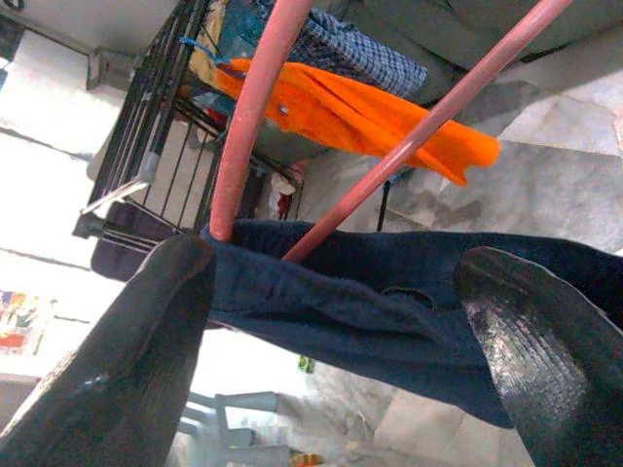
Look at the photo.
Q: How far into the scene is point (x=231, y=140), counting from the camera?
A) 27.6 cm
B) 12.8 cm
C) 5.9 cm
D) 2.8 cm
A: B
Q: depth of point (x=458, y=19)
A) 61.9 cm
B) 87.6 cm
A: B
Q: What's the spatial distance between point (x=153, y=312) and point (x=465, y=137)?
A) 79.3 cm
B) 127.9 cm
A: A
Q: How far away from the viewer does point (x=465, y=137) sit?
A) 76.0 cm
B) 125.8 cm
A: A
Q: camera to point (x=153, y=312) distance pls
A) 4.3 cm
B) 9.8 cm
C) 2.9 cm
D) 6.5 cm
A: D
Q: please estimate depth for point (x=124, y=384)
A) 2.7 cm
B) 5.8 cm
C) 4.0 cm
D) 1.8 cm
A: B
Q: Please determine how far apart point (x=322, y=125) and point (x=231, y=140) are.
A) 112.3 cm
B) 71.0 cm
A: B
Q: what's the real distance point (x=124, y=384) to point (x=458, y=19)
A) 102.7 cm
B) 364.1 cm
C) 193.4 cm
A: A
